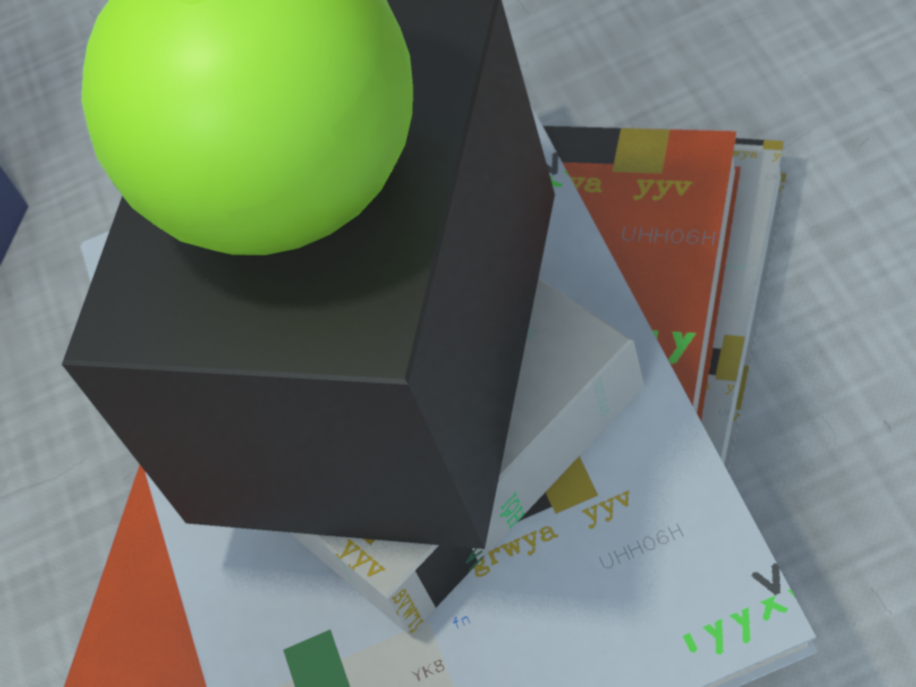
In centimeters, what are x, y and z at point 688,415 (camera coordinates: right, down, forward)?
(6.1, 1.9, 44.5)

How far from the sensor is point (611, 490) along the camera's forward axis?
43.8 centimetres

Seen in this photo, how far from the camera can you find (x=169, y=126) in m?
0.322

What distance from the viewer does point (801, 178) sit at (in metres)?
0.534

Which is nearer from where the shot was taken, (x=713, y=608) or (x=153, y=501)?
(x=713, y=608)

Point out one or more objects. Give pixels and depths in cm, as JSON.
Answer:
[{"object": "box", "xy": [344, 325], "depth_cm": 35.4}]

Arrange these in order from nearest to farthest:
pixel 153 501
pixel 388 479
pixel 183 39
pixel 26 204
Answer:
pixel 183 39, pixel 388 479, pixel 153 501, pixel 26 204

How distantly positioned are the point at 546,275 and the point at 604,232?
28 millimetres

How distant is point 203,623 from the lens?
44.3 cm

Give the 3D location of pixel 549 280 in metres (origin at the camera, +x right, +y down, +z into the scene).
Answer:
(0.026, -0.018, 0.478)

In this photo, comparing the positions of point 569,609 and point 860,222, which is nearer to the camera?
point 569,609

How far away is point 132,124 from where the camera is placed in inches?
12.84

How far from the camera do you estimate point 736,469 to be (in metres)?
0.484

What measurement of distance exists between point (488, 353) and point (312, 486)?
5.2 cm

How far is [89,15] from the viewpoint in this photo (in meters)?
0.647

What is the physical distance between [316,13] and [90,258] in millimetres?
216

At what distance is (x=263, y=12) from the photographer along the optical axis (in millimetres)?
322

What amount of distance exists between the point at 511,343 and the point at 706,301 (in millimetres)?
78
